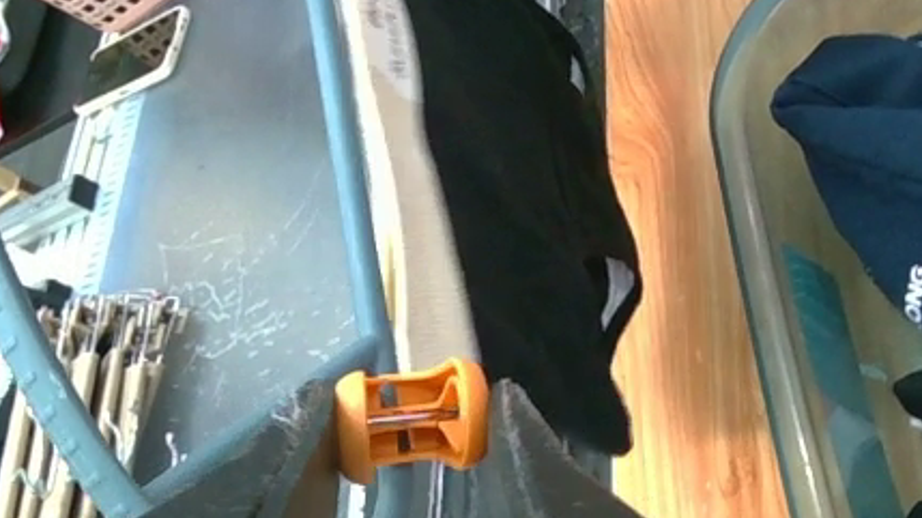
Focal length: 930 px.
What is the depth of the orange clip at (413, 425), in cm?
14.5
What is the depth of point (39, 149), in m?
1.07
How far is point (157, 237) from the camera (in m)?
0.78
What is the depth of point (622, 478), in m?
0.43
